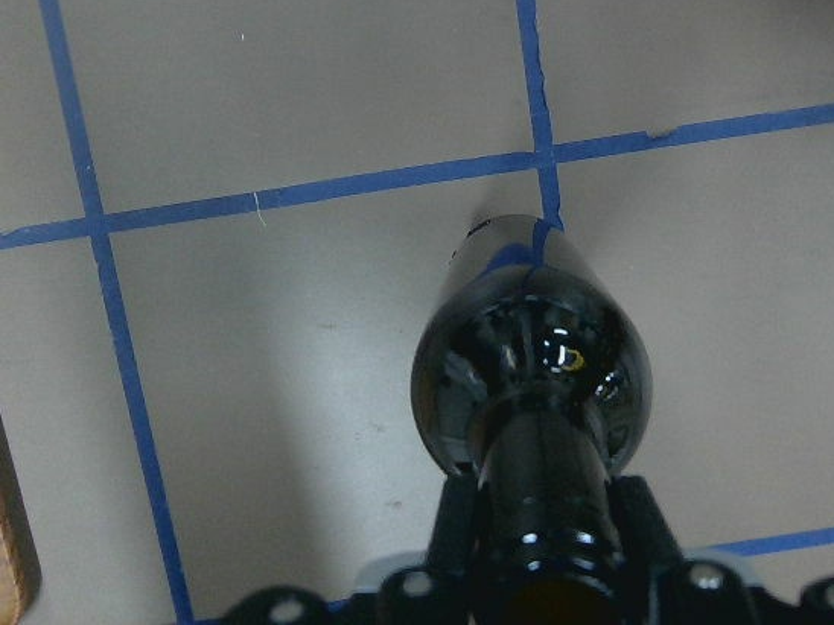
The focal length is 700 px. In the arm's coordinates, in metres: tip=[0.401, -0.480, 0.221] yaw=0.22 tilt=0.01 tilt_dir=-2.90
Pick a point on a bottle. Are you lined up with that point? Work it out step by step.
Bottle: pixel (533, 382)
Spot straight below the gripper: (516, 328)
Gap right in the picture ≈ -0.001 m
Gap up in the picture ≈ 0.026 m (measured parallel to the ground, though from here the point appears below the landing spot)
Picture right, in the arm's axes = (cos(yaw), sin(yaw)) = (cos(0.22), sin(0.22)) = (0.976, 0.218)
Picture up, in the arm's axes = (-sin(yaw), cos(yaw)) = (-0.218, 0.976)
Move = gap right * picture right + gap up * picture up = -0.001 * (0.976, 0.218) + 0.026 * (-0.218, 0.976) = (-0.007, 0.025) m
Goal = tip + move = (0.401, -0.480) + (-0.007, 0.025) = (0.394, -0.455) m
Distance to move = sqrt((-0.007)^2 + 0.025^2) = 0.026 m
Lined up (within 0.02 m)? 0.026 >= 0.02, so no
